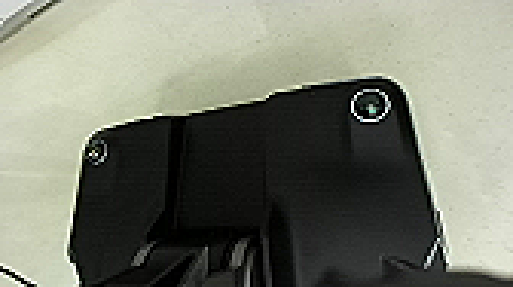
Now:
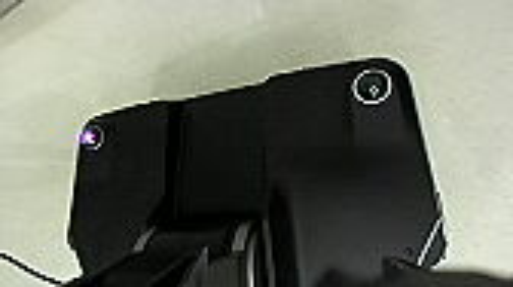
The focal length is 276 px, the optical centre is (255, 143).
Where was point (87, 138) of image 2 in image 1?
[90, 153]
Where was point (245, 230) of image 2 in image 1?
[245, 245]
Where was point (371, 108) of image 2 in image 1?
[368, 126]
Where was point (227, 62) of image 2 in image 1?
[230, 77]
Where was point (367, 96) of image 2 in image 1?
[365, 114]
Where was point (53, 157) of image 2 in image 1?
[58, 169]
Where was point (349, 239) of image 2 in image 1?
[348, 256]
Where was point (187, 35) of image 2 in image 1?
[191, 51]
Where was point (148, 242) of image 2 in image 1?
[147, 255]
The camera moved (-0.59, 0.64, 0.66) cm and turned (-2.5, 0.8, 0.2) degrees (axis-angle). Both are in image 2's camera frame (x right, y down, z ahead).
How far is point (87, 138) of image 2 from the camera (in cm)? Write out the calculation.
Match in image 1: (90, 153)
Lens distortion: small
Without the rotation = (90, 153) rotated by (2.5, -0.8, -0.2) degrees = (85, 142)
Parallax in y = 142 - 138 = 4 px, too small to triangulate
Depth ≈ 56.0 cm
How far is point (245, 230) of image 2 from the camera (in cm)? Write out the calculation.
Match in image 1: (245, 245)
Lens distortion: small
Without the rotation = (245, 245) rotated by (2.5, -0.8, -0.2) degrees = (242, 232)
Parallax in x = 242 - 245 = -3 px, too small to triangulate
Depth ≈ 35.4 cm
